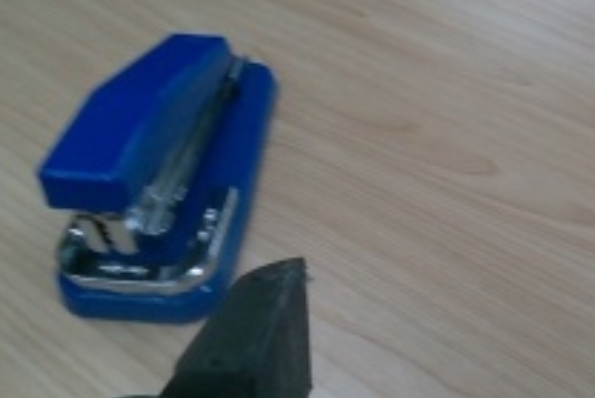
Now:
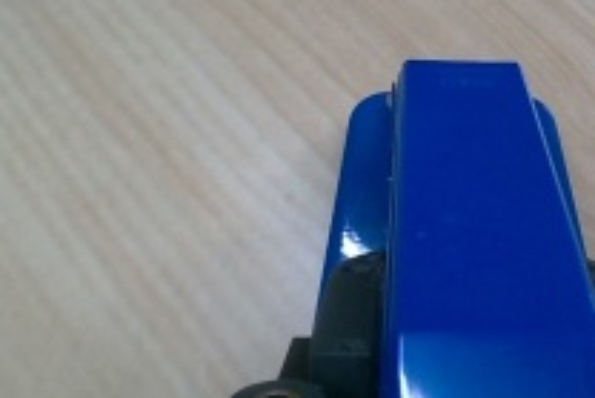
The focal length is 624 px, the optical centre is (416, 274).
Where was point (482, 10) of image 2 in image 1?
hidden
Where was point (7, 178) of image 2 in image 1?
out of view
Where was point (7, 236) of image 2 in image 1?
out of view
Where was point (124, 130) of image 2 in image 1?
out of view
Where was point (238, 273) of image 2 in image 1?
[25, 271]
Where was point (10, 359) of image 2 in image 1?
out of view
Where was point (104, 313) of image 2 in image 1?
out of view
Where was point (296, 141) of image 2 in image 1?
hidden
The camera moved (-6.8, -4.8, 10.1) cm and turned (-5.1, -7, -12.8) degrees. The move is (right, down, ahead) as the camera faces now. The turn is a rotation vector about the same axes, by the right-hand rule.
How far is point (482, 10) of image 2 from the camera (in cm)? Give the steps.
Same point in image 1: hidden, so can't triangulate
Depth ≈ 18.4 cm
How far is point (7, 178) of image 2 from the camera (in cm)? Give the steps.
Same point in image 1: out of view, so can't triangulate
Depth ≈ 14.2 cm
